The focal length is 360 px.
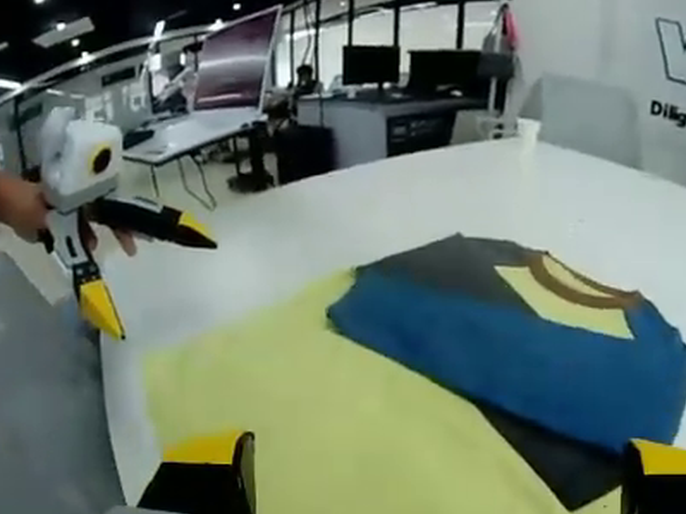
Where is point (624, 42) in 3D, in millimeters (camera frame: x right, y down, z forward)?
(1796, -1563, 1613)

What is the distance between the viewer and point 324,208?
1.880 feet

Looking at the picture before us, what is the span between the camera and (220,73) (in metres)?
0.766

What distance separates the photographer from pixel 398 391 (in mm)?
247

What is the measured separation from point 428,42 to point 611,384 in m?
4.334

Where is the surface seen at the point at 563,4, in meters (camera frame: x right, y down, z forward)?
(1.366, -1.816, 1.728)

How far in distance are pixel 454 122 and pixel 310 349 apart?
7.950 feet

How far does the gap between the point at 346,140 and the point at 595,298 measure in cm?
238.2

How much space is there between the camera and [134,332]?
342mm

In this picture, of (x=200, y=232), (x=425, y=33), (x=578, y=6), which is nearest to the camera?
(x=200, y=232)

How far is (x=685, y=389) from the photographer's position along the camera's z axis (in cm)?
17.8

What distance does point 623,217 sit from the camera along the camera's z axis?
47.5cm

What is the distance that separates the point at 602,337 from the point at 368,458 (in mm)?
223

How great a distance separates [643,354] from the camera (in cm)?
22.2

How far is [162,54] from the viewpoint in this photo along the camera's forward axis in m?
5.198

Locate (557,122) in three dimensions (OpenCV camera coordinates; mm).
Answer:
(691, -469, 1006)

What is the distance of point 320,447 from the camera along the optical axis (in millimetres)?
212

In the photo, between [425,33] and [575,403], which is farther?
[425,33]

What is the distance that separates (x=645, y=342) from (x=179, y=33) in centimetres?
712.9

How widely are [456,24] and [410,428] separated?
414.7 cm

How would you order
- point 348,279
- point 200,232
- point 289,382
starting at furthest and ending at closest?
point 348,279
point 200,232
point 289,382

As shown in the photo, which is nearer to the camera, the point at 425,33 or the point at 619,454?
the point at 619,454

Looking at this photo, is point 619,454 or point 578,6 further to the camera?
point 578,6
